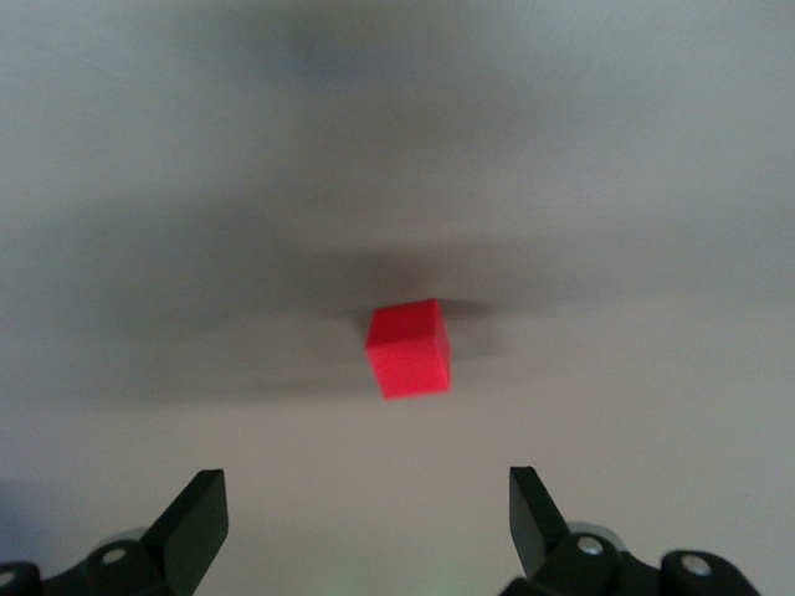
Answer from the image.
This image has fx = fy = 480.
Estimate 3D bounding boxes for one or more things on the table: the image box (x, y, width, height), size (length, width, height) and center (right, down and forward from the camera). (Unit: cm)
1. red cube: [365, 299, 86, 101], [3.8, 3.6, 3.6], [0.8, 2.4, 25.2] cm

